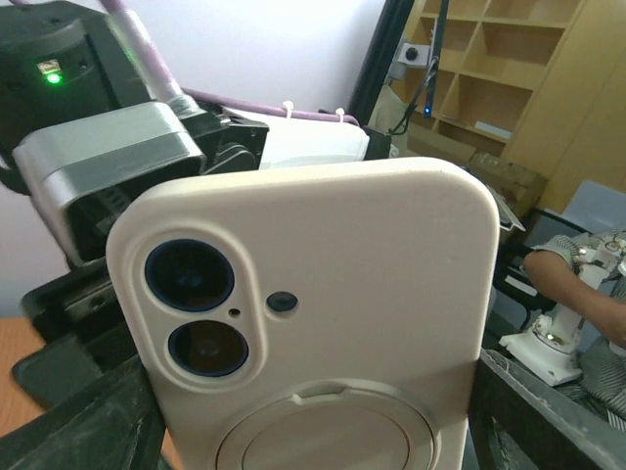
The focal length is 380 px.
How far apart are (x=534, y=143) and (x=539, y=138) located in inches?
1.99

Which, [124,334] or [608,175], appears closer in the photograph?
[124,334]

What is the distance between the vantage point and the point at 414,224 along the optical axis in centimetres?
7.5

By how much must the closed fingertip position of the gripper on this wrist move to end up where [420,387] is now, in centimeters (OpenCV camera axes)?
(2.5, 0.1, -0.5)

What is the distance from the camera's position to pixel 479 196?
7.4cm

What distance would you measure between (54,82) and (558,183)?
352.9 centimetres

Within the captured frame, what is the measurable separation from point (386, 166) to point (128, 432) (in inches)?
3.09

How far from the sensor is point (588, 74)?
2867mm

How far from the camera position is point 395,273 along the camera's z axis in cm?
7.8

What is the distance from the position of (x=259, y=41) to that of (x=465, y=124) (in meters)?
3.458

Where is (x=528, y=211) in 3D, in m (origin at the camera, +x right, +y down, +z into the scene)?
(1.727, -0.190, 2.998)

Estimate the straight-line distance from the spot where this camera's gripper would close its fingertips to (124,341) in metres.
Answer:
0.094

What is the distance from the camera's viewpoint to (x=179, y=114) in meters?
0.132

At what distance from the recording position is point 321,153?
14.77 inches

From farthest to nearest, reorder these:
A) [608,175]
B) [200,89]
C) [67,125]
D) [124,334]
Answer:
[608,175]
[200,89]
[124,334]
[67,125]

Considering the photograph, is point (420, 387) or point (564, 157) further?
point (564, 157)

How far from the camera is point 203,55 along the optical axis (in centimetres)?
60.1

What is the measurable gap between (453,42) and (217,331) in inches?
166.14

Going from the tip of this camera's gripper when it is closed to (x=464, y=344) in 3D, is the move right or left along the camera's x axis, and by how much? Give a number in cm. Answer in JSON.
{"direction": "right", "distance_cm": 3.4}

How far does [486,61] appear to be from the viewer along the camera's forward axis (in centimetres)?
347.3

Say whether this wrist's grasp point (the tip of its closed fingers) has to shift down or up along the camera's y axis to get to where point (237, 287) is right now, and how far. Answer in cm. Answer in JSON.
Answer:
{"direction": "up", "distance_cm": 2.5}

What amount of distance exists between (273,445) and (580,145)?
354.1 centimetres

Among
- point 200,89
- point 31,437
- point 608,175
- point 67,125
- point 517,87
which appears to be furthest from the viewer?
point 517,87

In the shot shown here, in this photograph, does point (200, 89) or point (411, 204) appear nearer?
point (411, 204)

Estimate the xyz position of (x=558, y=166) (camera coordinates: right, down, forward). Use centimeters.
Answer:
(196.6, -54.5, 298.8)

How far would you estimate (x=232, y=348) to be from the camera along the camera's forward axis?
0.081 meters

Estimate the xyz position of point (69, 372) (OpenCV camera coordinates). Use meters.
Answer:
(-0.080, 0.046, 0.127)
